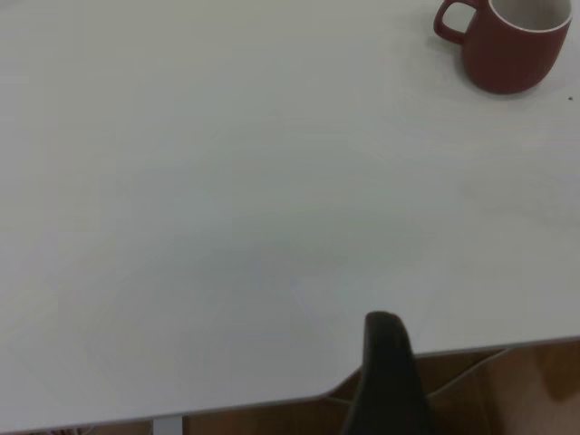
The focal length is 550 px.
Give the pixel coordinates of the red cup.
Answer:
(510,41)

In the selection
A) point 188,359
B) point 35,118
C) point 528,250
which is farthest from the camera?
point 35,118

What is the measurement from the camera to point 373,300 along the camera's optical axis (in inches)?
19.11

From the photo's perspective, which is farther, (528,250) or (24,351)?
(528,250)

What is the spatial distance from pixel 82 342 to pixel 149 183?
158 mm

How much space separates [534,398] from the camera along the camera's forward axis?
1325 mm

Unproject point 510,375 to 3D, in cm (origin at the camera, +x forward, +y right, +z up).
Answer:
(134.8, 51.5, -36.5)

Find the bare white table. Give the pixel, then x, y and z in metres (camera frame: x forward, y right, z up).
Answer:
[227,200], at (0.527, -0.066, 0.022)

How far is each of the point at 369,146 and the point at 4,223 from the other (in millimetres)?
352

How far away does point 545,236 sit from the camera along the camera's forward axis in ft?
1.686

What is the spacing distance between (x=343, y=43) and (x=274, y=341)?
1.119 ft

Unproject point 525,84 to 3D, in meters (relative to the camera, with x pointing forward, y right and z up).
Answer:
(0.569, 0.233, 0.142)

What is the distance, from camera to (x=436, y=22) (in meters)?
0.589

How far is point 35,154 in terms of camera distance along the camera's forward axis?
548 millimetres

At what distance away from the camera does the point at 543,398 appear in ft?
4.347

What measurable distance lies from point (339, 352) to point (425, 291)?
9.5 cm

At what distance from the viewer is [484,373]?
134.7cm

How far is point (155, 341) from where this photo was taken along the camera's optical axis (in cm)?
46.8

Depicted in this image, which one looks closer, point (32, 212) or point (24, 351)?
point (24, 351)
